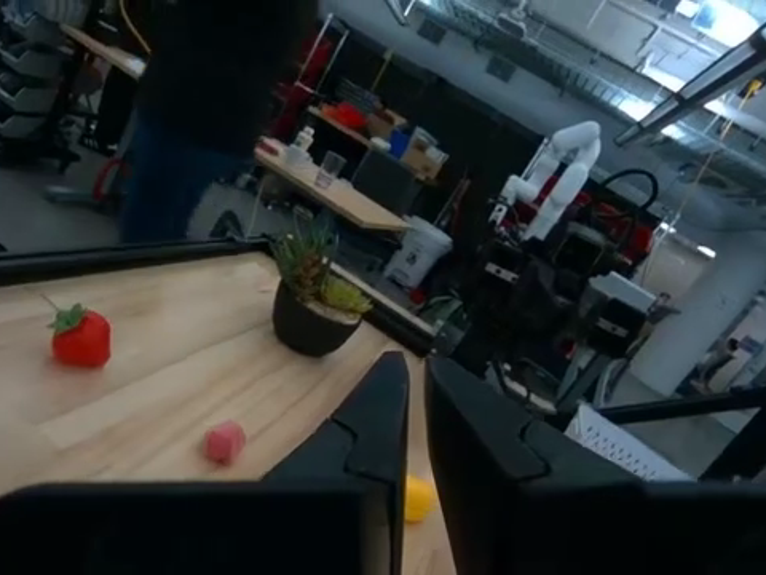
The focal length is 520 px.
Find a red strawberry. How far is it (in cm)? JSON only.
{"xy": [80, 326], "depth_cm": 35.3}
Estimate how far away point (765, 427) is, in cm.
65.8
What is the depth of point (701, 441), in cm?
414.1
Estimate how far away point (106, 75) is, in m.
2.957
